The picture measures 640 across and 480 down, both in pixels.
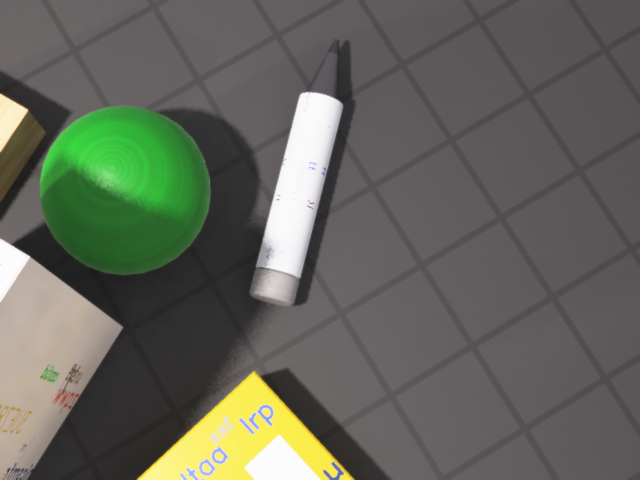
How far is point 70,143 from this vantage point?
448 millimetres

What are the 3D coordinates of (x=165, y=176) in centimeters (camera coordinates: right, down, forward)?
(-5.8, -2.4, 44.4)

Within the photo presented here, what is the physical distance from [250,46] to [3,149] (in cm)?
11.5

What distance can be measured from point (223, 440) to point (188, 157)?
110 millimetres

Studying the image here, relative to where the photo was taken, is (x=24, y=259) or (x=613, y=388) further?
(x=613, y=388)

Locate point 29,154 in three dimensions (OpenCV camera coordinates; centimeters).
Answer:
(-12.3, -3.6, 50.5)

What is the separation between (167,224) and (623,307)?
19.3cm

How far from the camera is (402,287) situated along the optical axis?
49.7cm

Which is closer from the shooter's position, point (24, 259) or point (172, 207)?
point (24, 259)

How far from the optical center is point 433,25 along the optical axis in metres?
0.52

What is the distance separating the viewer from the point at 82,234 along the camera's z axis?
446mm

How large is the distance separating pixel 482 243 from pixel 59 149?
17.8cm

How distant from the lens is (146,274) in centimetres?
49.9

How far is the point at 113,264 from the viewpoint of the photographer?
45.5 centimetres

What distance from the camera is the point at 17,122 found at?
47.7 cm

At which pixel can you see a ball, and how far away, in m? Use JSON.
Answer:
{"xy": [124, 190], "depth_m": 0.438}

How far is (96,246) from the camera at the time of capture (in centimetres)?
44.7
